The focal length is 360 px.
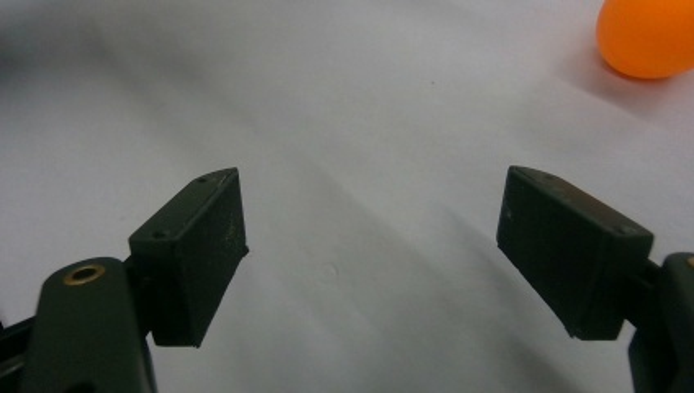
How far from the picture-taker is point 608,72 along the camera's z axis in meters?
0.14

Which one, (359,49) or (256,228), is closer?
(256,228)

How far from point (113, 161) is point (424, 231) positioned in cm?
14.5

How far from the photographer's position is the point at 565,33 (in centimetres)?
15.0

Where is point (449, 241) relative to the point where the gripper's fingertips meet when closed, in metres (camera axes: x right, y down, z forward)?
(0.026, 0.009, 0.007)

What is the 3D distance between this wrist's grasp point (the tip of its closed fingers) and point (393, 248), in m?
0.02

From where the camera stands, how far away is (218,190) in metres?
0.09

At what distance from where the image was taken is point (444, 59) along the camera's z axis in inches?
6.14

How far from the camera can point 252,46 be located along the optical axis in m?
0.18

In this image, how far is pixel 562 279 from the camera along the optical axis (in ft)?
0.23

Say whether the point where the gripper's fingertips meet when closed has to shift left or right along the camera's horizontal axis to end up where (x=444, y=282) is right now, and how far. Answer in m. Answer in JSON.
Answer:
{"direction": "right", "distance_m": 0.023}

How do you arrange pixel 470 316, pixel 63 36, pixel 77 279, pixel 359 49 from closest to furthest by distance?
1. pixel 77 279
2. pixel 470 316
3. pixel 359 49
4. pixel 63 36

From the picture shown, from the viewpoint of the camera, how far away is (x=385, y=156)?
0.14 meters

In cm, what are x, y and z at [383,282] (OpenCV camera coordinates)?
(1.2, 2.8, 11.7)

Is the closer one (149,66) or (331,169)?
(331,169)

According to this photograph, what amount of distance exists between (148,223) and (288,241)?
61 mm

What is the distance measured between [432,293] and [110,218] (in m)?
0.14

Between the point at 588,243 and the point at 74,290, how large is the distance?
0.09m

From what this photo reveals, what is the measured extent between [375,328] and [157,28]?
0.21 meters

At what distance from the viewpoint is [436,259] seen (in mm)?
118

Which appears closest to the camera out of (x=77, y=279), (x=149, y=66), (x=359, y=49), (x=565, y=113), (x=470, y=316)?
(x=77, y=279)

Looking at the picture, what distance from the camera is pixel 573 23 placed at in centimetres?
15.1

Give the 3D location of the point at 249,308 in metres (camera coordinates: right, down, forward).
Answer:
(-0.033, 0.039, 0.122)

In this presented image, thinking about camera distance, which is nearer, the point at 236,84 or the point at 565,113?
the point at 565,113

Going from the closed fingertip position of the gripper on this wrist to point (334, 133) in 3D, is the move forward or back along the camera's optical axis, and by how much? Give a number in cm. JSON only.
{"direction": "forward", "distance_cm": 3.7}

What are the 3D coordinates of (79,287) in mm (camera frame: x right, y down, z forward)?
(-49, 17, 64)

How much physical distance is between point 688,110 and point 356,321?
136 millimetres
